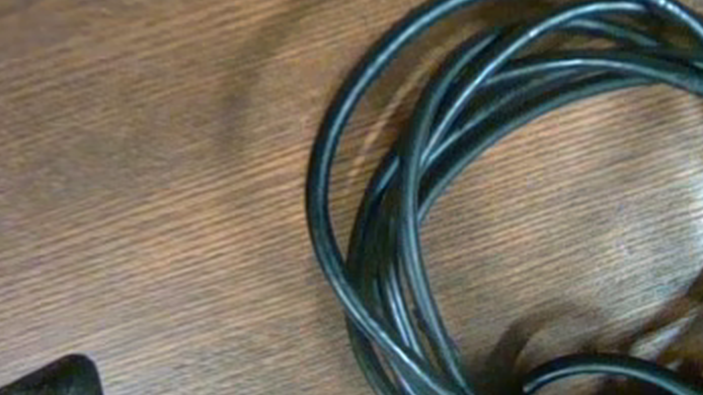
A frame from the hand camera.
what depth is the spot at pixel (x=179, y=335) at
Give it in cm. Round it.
20 cm.
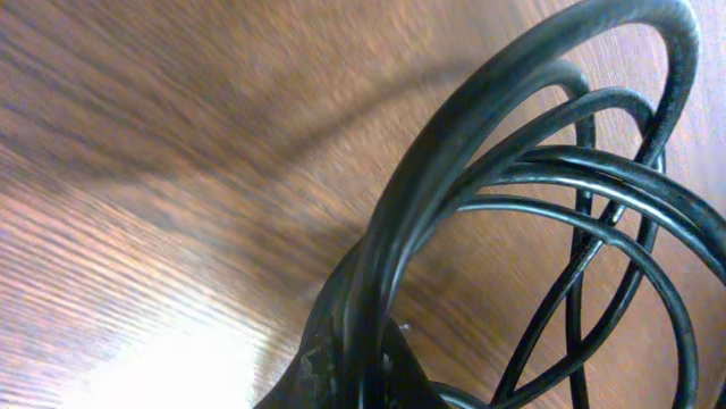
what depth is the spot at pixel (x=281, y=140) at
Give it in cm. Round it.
13 cm.
